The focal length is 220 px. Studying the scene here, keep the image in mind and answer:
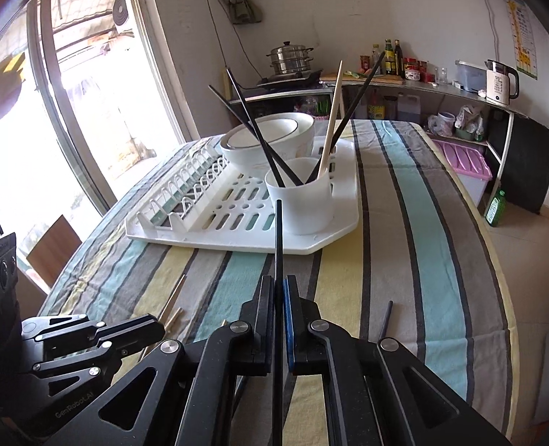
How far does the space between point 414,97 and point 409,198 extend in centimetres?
126.1

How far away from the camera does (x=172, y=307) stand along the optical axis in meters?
0.219

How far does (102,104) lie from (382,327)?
10.250 ft

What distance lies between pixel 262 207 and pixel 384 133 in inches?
13.10

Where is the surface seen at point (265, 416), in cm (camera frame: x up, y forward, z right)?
(-14.9, 12.3, -0.7)

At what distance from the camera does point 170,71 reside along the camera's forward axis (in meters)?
0.950

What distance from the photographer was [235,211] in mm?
311

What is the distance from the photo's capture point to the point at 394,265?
0.199 metres

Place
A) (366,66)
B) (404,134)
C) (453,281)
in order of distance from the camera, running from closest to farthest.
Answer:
(453,281) → (404,134) → (366,66)

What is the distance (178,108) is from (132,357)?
1.323m

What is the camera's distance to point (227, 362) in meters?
0.060

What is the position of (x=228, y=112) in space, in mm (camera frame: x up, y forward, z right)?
(746, 1348, -312)

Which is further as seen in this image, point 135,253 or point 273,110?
point 273,110

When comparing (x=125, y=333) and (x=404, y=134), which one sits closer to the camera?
(x=125, y=333)

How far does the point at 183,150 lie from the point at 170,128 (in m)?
0.784

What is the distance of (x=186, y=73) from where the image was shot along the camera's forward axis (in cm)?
99.6

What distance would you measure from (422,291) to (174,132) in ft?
4.763

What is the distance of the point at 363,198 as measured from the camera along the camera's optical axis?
284 mm

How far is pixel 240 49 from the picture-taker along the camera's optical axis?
124.2 centimetres

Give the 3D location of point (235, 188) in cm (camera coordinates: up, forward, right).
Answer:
(5.7, 36.2, -6.4)

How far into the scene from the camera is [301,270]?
0.222 m

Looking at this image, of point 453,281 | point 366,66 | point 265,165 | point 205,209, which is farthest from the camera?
point 366,66

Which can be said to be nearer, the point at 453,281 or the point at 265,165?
the point at 453,281
